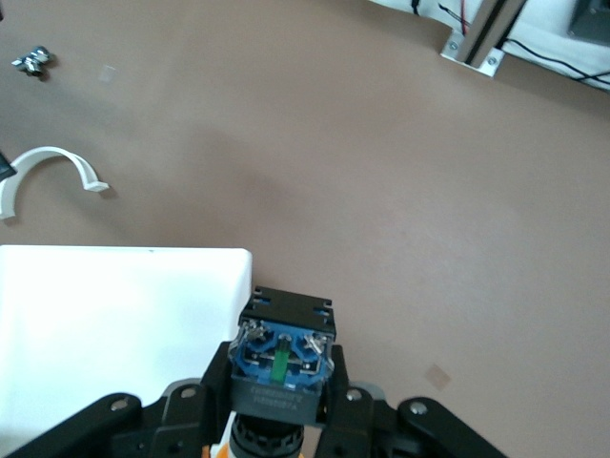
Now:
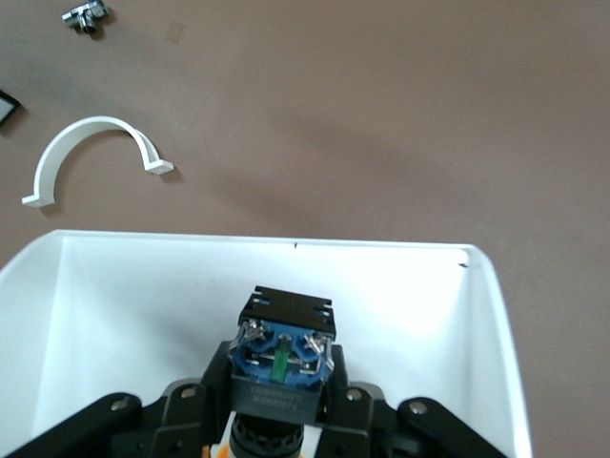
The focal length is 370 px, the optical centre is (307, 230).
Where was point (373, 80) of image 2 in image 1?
[259, 115]
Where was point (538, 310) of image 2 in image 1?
[375, 288]
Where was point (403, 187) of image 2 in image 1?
[280, 199]
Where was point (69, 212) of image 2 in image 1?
[26, 223]
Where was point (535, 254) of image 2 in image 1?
[373, 247]
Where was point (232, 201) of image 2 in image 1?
[154, 212]
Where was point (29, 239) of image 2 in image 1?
out of view
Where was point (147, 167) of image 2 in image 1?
[86, 187]
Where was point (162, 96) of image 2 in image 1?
[98, 129]
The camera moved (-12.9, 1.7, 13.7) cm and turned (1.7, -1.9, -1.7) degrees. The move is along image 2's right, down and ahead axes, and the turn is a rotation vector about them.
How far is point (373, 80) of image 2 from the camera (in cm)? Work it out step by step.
Same point in image 1: (259, 115)
Lens distortion: small
Corrected for the turn = (259, 115) rotated by (-1.7, 1.9, 1.7) degrees = (275, 126)
Shift in x = 275 - 373 = -98 px
Pixels from centre = 275 - 307 = -32 px
Depth = (focal length × move right - pixels from centre × move ahead) / shift = (370 × (-12.9) - (-32) × 13.7) / (-98) = (-4773 - (-438.4)) / (-98) = -4334.6 / (-98) = 44.2 cm
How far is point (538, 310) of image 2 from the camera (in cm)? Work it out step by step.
Same point in image 1: (375, 288)
Lens distortion: small
Corrected for the turn = (375, 288) rotated by (-1.7, 1.9, 1.7) degrees = (386, 302)
Shift in x = 386 - 538 = -152 px
Pixels from centre = 386 - 307 = 79 px
Depth = (focal length × move right - pixels from centre × move ahead) / shift = (370 × (-12.9) - 79 × 13.7) / (-152) = (-4773 - 1082.3) / (-152) = -5855.3 / (-152) = 38.5 cm
